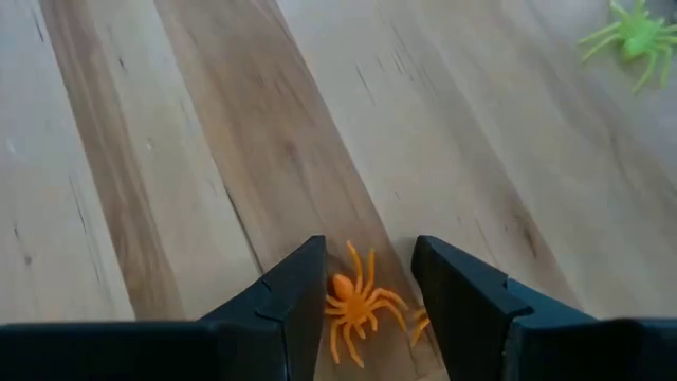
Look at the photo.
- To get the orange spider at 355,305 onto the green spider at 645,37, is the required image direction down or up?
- Up
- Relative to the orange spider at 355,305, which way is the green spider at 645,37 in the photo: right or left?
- Right
